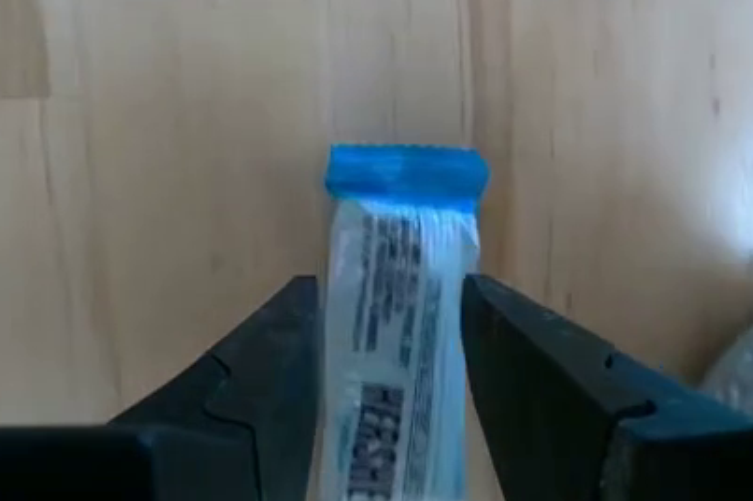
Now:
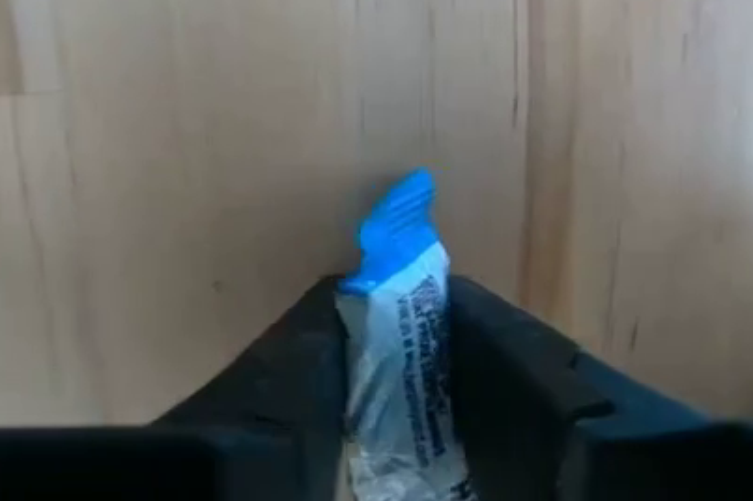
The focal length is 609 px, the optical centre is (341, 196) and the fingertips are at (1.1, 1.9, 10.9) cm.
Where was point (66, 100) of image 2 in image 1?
[86, 103]
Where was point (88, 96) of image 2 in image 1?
[105, 100]
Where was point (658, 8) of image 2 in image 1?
[573, 26]
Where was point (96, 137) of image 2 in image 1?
[111, 137]
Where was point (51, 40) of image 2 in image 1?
[74, 51]
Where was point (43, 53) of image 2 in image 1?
[67, 60]
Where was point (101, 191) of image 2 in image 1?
[116, 186]
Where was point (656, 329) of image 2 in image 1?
[588, 293]
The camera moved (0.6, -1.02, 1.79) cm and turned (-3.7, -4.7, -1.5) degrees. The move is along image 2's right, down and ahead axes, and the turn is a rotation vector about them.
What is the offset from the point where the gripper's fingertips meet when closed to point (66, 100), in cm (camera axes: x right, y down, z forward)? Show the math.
Same point in image 1: (86, 103)
Lens distortion: small
With the camera's turn undone = (86, 103) rotated by (3.7, 4.7, 1.5) degrees = (143, 60)
Disparity in x = 143 − 66 = 77 px
Pixels from centre = 143 − 341 = -198 px
Depth = (focal length × move right − pixels from centre × move ahead) ÷ disparity = (609 × 0.6 − (-198) × 1.79) ÷ 77 = (365.4 − (-354.42)) ÷ 77 = 719.82 ÷ 77 = 9.3 cm
Right of the camera = (x − centre x) × depth ÷ focal length = (66 − 341) × 9.3 ÷ 609 = -4.2 cm
Down from the camera = (y − centre y) × depth ÷ focal length = (100 − 196) × 9.3 ÷ 609 = -1.5 cm
Offset = (right, down, depth) − fingertips = (-4.2, -1.5, 9.3) − (1.1, 1.9, 10.9) = (-5.3, -3.4, -1.6) cm
Between the fingers? no
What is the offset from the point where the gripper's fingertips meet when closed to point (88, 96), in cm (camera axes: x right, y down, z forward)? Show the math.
Same point in image 1: (105, 100)
Lens distortion: small
With the camera's turn undone = (105, 100) rotated by (3.7, 4.7, 1.5) degrees = (161, 57)
Disparity in x = 161 − 88 = 73 px
Pixels from centre = 161 − 341 = -180 px
Depth = (focal length × move right − pixels from centre × move ahead) ÷ disparity = (609 × 0.6 − (-180) × 1.79) ÷ 73 = (365.4 − (-322.2)) ÷ 73 = 687.6 ÷ 73 = 9.4 cm
Right of the camera = (x − centre x) × depth ÷ focal length = (88 − 341) × 9.4 ÷ 609 = -3.9 cm
Down from the camera = (y − centre y) × depth ÷ focal length = (96 − 196) × 9.4 ÷ 609 = -1.5 cm
Offset = (right, down, depth) − fingertips = (-3.9, -1.5, 9.4) − (1.1, 1.9, 10.9) = (-5.0, -3.4, -1.5) cm
Between the fingers? no
